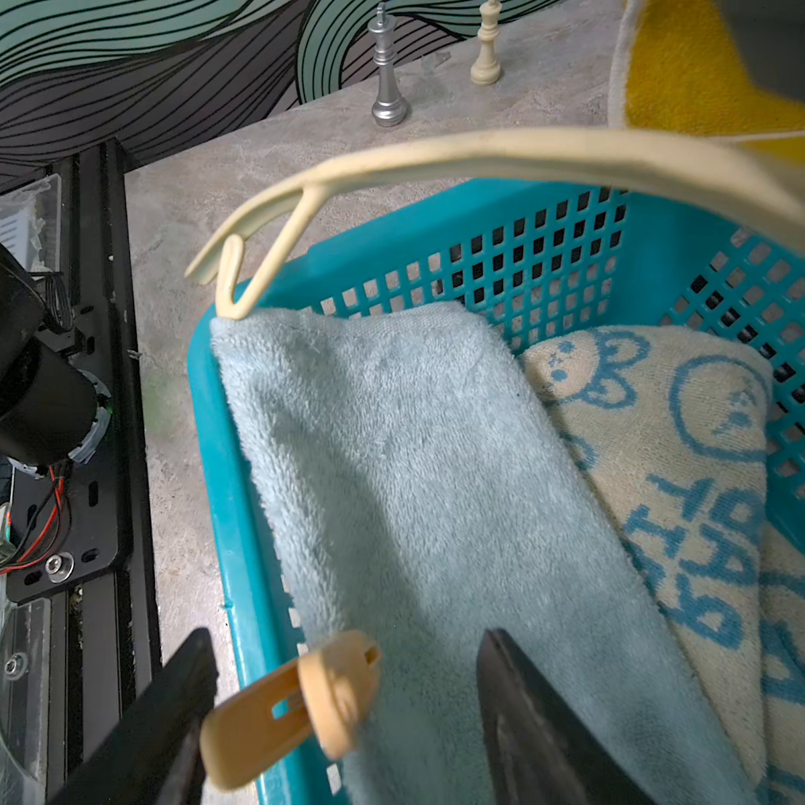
1. how far away is the light blue towel at pixel (415, 488) from the camera in this shot
That's 6.7 inches.
2. Operator question: is the light blue towel at pixel (415, 488) on the right of the gripper? True or false?
True
3. How far in the gripper's pointing direction does the bunny towel at pixel (693, 453) lie beyond the fingertips?
3.6 inches or so.
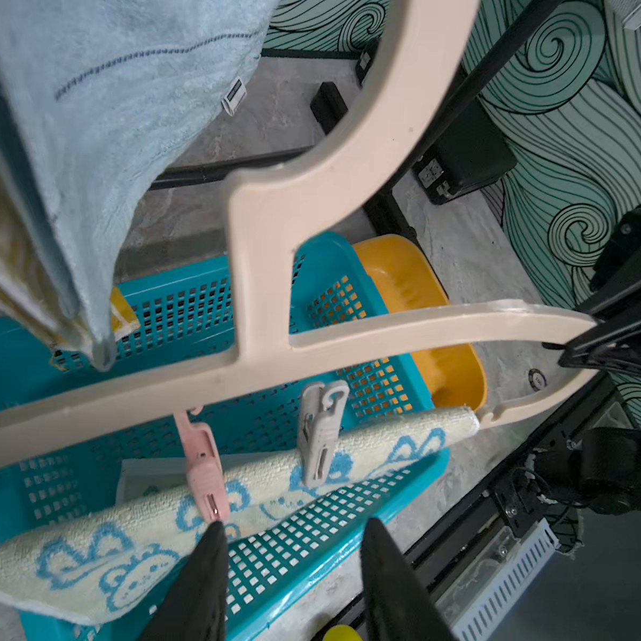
4. how far away is the bunny towel at pixel (99, 555) from the camera in this shot
That's 6.8 inches.
5. Operator question: is the bunny towel at pixel (99, 555) on the right of the gripper? True or false?
False
6. How far in the gripper's pointing direction does the pink pin at pixel (202, 467) lie beyond the fingertips?
2.2 inches or so.
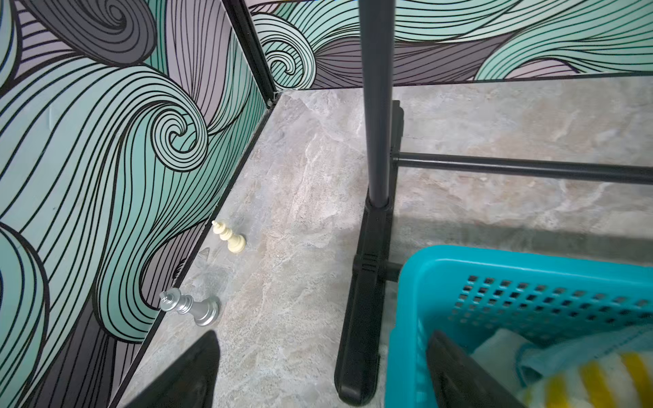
7. how far away is the light-blue towel at pixel (565, 348) from the camera in this shot
That's 6.5 inches.
8. Operator question: is the light-blue towel at pixel (565, 348) on the right of the gripper? True or false?
True
